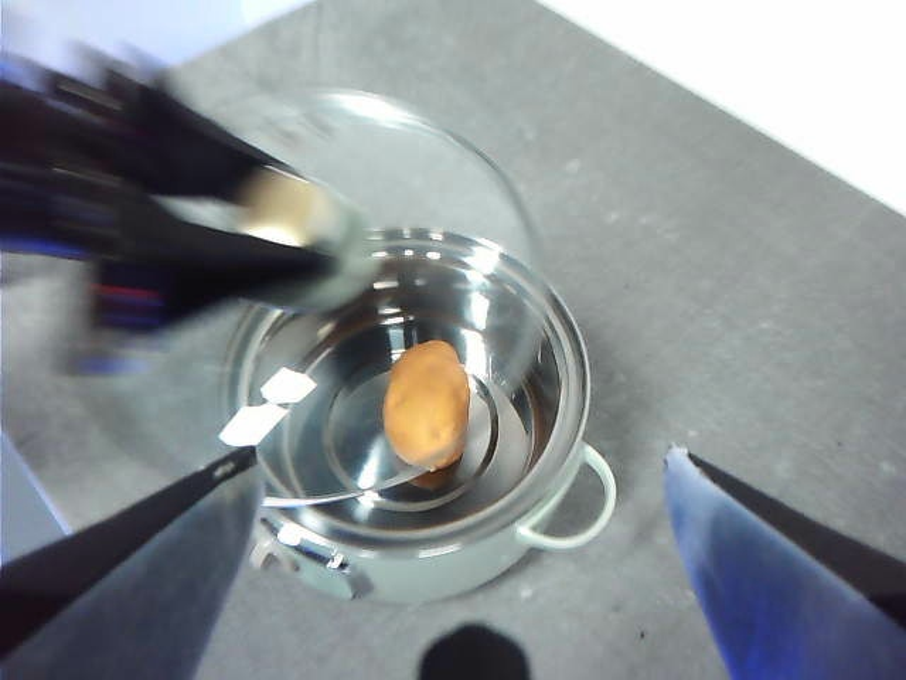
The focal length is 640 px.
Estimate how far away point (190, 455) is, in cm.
51.7
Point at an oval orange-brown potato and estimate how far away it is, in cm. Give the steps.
Pixel: (426, 400)
Edges: (426, 342), (426, 468)
Span in pixels = 468 - 342 = 126 px
True span ~ 8.9 cm
Distance from the camera = focal length * true span / span in pixels = 640 * 8.9 / 126 = 45.2 cm
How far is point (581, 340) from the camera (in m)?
0.42
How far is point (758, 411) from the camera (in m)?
0.55
